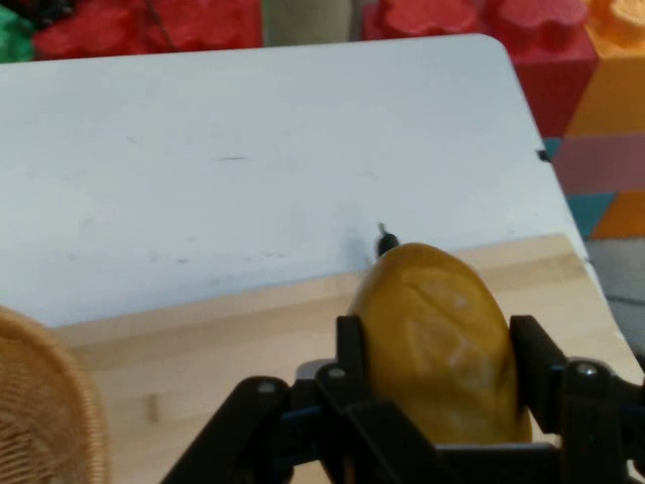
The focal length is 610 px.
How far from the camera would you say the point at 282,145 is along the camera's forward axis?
1.897 feet

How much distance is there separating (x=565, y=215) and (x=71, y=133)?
462mm

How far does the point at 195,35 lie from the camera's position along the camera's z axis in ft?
2.578

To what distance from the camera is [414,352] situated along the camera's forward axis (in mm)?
164

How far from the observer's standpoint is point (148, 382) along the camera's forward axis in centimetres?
43.5

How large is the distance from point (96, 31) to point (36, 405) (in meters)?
0.520

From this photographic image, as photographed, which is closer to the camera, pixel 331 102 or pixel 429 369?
pixel 429 369

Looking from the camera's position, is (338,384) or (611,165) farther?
(611,165)

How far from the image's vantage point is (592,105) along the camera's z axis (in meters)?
0.918

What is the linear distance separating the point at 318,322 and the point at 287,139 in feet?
0.661

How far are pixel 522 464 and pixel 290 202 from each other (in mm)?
439

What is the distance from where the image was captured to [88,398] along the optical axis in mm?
341

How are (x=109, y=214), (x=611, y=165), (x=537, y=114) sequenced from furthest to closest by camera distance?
(x=611, y=165) → (x=537, y=114) → (x=109, y=214)

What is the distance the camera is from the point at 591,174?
106.1 cm

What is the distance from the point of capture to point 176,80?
2.081 feet

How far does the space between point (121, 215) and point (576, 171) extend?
0.805 m

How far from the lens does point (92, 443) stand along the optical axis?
324 mm

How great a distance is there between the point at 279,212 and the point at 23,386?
236mm

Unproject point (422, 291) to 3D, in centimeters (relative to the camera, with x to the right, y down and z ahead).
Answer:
(2.8, 1.4, 17.5)

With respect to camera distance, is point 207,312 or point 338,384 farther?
point 207,312

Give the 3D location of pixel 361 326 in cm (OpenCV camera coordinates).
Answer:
(1.1, 2.5, 17.8)

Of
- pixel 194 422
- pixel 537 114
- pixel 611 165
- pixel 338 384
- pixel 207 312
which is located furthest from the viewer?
pixel 611 165

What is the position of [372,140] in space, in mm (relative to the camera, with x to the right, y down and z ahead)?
(47, -96, 580)
